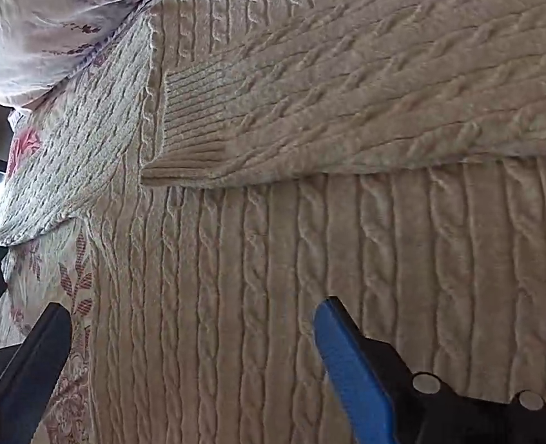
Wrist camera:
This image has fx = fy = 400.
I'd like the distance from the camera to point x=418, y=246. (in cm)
13.2 centimetres
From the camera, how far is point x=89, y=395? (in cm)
21.6 centimetres
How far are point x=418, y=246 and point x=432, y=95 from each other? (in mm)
56 millimetres
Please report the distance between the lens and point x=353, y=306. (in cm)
14.2 centimetres
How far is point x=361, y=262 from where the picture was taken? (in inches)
5.7 inches
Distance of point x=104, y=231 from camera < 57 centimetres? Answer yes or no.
yes
